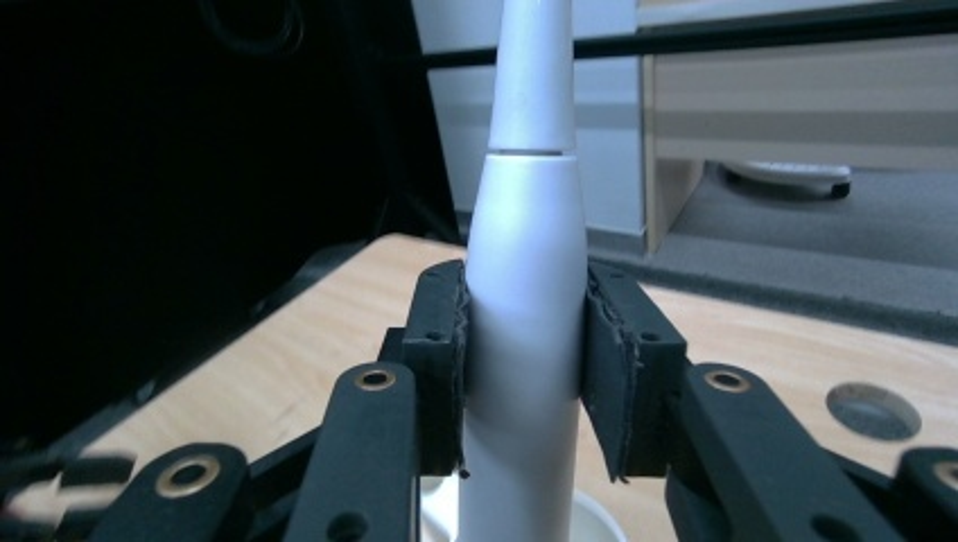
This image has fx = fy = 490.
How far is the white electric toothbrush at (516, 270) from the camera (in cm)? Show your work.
True size ≈ 2.3 cm
Edge pixels: (466, 269), (585, 273)
Size in pixels = sqrt((585 - 466)^2 + (273 - 269)^2) = 119 px
Distance from the camera = focal length * true size / size in pixels = 490 * 2.3 / 119 = 9.5 cm
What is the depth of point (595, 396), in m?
0.091
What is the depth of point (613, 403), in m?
0.081
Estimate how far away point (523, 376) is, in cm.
9.1
